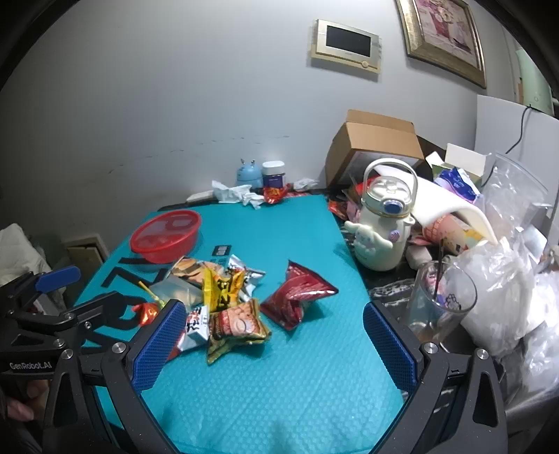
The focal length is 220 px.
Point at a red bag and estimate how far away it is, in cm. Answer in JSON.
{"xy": [297, 296], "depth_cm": 26.5}
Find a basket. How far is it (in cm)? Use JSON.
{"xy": [166, 236], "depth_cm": 51.8}
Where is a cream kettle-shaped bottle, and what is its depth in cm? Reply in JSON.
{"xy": [384, 223], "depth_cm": 30.6}
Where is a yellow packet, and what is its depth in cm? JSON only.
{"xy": [224, 288], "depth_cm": 30.3}
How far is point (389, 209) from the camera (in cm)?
28.8
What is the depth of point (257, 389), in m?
0.211
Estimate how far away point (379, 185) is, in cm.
31.5
